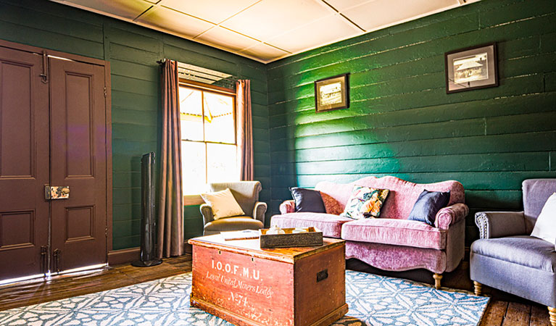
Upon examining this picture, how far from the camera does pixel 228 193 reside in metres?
4.66

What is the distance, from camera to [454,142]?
395cm

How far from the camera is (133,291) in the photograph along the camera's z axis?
303 centimetres

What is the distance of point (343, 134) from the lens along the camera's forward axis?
16.1 ft

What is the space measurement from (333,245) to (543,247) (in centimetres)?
152

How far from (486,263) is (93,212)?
388 centimetres

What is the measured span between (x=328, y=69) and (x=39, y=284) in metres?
4.32

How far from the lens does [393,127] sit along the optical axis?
442cm

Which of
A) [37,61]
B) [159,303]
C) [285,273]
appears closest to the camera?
[285,273]

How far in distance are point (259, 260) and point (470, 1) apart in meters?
3.63

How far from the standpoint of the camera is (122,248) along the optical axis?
4.12 metres

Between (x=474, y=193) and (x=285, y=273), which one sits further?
(x=474, y=193)

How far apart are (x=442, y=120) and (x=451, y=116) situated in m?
0.10

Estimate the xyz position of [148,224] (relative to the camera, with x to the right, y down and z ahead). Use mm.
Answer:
(-1481, 703, 3988)

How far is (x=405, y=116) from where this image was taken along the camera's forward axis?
4328mm

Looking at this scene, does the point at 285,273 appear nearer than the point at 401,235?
Yes

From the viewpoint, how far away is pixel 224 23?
437 cm

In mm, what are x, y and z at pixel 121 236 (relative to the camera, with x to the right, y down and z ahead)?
(-1851, 870, 4109)

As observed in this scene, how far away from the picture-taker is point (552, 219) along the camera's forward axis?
2771 mm

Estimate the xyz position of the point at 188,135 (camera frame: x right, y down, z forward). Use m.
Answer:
(-1.26, -0.39, 4.87)

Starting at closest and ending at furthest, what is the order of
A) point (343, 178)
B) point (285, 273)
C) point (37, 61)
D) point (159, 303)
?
point (285, 273) → point (159, 303) → point (37, 61) → point (343, 178)

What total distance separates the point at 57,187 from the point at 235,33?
285 cm
